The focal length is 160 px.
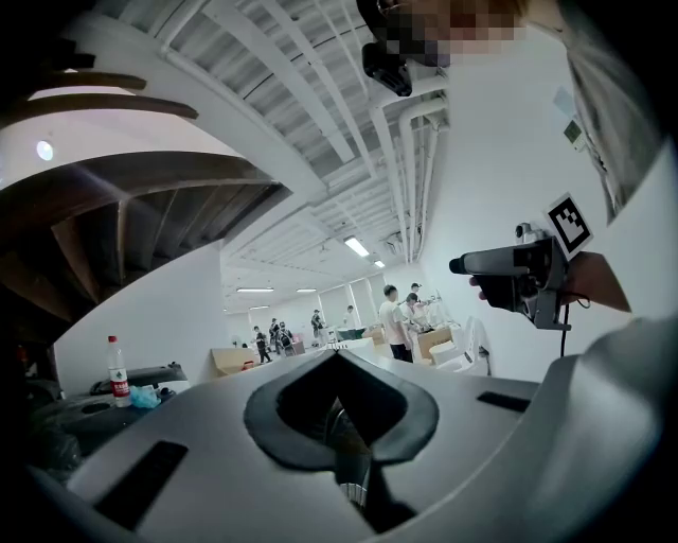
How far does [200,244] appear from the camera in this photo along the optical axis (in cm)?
151.7

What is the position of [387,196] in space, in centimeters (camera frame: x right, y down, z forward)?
(71.9, -110.7, 212.8)

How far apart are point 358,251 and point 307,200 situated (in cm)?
176.9

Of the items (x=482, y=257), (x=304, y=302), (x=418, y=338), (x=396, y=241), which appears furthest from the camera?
(x=304, y=302)

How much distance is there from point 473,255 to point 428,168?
150.8cm

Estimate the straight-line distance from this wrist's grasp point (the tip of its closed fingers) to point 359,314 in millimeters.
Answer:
5310

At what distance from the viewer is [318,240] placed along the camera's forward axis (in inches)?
116.32

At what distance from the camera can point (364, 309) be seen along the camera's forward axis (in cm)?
516.3

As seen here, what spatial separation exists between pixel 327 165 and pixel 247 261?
239.7cm

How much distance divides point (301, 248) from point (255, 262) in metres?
0.99

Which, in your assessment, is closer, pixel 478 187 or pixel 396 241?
pixel 478 187

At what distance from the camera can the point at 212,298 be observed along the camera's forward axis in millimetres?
1596

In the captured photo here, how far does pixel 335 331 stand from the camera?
17.294 ft

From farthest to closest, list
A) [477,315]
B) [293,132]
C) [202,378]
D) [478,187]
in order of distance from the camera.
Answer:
1. [477,315]
2. [202,378]
3. [293,132]
4. [478,187]

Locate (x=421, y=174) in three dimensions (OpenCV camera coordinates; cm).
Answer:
(88.0, -104.1, 141.9)

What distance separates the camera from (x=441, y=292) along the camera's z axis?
3.39 metres

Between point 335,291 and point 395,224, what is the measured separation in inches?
120.88

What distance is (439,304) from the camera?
3.62 meters

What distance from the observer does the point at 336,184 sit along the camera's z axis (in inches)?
56.02

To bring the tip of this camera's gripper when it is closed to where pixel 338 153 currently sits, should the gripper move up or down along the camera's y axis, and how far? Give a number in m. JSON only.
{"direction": "up", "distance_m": 0.913}

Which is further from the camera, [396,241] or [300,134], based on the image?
[396,241]

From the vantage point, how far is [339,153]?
99.3 centimetres

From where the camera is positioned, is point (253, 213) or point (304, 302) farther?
point (304, 302)

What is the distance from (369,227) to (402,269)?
2.62 metres

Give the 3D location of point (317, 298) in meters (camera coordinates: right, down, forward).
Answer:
(-0.685, 0.863, 5.462)

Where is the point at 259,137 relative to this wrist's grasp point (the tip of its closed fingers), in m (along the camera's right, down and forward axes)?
(-0.493, -0.901, 0.653)

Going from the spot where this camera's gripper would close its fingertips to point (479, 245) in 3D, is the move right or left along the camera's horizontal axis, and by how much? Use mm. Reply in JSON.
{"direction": "right", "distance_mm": 1262}
